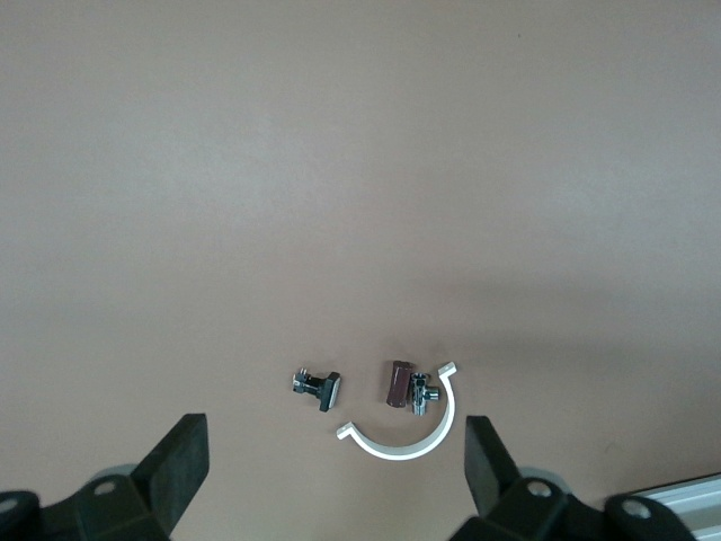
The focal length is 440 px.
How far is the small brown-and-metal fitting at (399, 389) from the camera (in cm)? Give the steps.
True span ~ 6.6 cm
Endpoints: (396, 407), (404, 362)
Span in the image = sqrt((404 - 396)**2 + (407 - 362)**2) = 46 px
Depth = focal length * true span / span in the image = 440 * 6.6 / 46 = 63.1 cm
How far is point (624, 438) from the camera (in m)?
0.65
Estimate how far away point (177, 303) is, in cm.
63.3
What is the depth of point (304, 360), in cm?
64.0
